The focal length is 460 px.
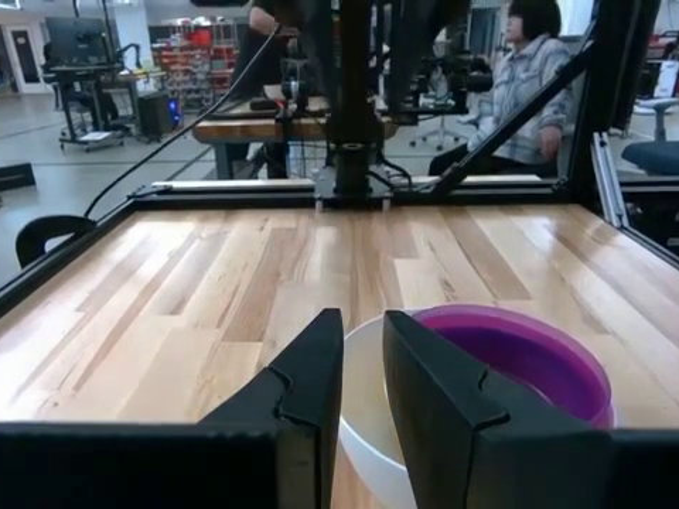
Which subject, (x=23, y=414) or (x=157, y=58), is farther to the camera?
(x=157, y=58)

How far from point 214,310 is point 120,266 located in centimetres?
19.2

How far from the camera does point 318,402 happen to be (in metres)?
0.064

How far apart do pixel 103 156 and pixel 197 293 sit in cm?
485.5

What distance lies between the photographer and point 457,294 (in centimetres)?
50.4

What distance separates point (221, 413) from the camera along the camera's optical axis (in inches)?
2.39

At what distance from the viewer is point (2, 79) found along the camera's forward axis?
4.639 m

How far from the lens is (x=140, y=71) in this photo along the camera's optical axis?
426.3 cm

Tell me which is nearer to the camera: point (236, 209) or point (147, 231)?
point (147, 231)

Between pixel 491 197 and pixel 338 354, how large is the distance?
2.507 ft

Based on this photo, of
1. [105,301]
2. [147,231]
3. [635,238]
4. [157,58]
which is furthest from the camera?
[157,58]

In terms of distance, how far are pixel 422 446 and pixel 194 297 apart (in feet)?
1.517

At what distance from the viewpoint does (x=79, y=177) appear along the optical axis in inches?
163.68

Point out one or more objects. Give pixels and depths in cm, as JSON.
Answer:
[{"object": "bowls", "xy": [532, 371], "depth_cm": 28.9}]

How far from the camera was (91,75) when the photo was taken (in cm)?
427.5

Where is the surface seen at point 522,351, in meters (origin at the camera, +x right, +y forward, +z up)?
(0.118, 0.299, -0.063)

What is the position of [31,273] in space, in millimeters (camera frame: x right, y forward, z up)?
(-372, 535, -23)

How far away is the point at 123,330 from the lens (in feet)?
1.461
